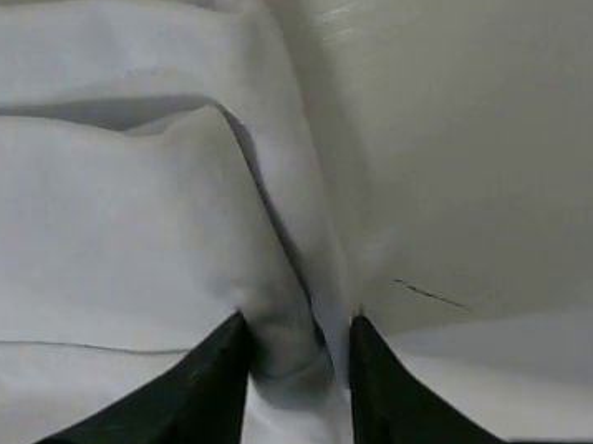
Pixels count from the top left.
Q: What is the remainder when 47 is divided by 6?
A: 5
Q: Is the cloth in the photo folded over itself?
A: Yes, it is.
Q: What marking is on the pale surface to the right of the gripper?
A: A short, thin dark line
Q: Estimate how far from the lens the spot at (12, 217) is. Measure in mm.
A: 155 millimetres.
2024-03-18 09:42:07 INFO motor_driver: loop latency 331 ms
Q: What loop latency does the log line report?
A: 331 ms
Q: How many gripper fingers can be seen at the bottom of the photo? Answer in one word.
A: Two
